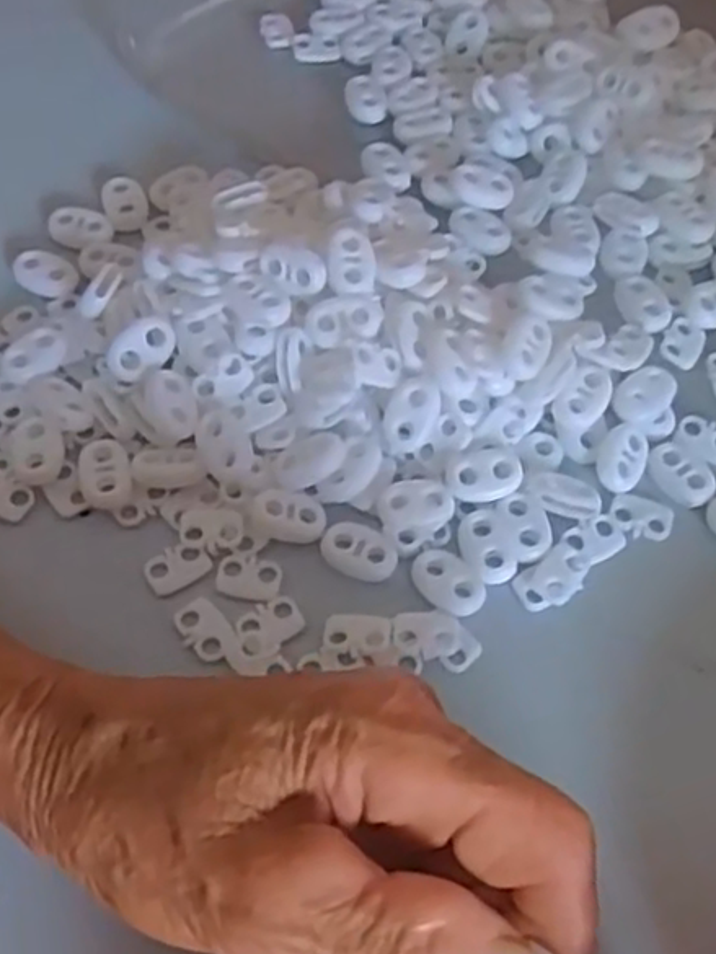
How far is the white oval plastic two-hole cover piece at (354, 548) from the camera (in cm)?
28.4
